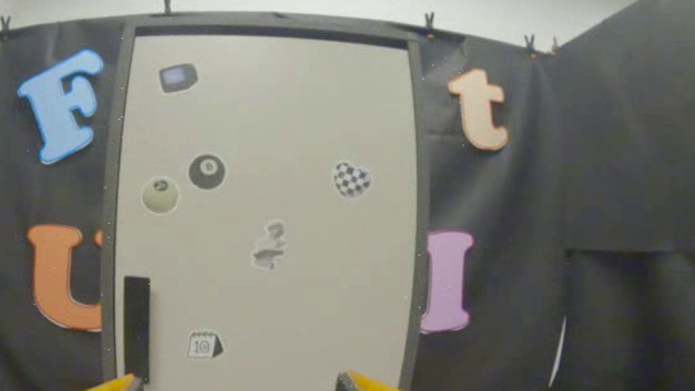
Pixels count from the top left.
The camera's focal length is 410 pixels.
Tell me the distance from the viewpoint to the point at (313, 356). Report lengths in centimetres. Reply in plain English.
Maybe 46.7 centimeters.
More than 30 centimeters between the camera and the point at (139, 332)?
Yes
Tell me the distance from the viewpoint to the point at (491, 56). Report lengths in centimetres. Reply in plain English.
Its depth is about 125.9 centimeters.
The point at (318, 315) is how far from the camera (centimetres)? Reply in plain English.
Estimated at 47.5 centimeters.
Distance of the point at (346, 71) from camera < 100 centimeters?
Yes
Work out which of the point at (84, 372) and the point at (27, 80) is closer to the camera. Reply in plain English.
The point at (84, 372) is closer.
